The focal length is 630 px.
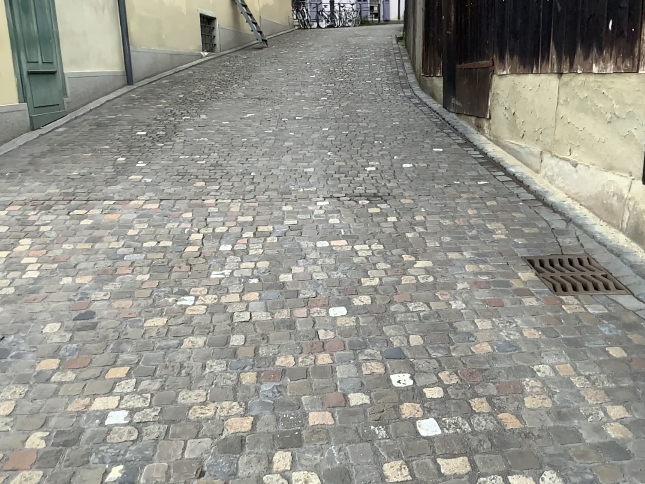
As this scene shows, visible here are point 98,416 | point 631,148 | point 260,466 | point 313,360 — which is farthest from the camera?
point 631,148

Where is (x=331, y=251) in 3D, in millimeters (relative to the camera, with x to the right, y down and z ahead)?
(53, 57, 3742)

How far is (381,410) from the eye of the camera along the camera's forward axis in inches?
90.8

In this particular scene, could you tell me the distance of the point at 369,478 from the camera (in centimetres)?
198

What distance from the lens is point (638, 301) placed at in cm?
308

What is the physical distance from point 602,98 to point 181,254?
277cm

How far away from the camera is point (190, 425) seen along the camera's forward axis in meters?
2.26

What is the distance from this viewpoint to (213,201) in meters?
4.62

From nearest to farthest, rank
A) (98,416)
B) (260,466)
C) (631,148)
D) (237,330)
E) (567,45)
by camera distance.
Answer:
(260,466) → (98,416) → (237,330) → (631,148) → (567,45)

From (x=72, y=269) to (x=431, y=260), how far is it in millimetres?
2048

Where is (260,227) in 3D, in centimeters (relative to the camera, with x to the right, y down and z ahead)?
(-41, -9, 411)

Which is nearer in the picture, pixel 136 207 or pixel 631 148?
pixel 631 148

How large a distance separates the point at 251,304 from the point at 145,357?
64 cm

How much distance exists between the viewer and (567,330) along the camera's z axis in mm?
2827

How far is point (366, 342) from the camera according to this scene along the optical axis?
109 inches

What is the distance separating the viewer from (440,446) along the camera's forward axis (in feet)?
6.92

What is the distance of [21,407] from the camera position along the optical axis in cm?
236

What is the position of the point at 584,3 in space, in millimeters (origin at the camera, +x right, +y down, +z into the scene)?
(1699, -1542, 4085)

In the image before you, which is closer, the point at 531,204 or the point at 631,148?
the point at 631,148

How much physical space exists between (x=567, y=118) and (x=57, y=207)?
3724 mm

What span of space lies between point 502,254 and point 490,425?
1646 mm

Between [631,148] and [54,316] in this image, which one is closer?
[54,316]

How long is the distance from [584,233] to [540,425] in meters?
2.11
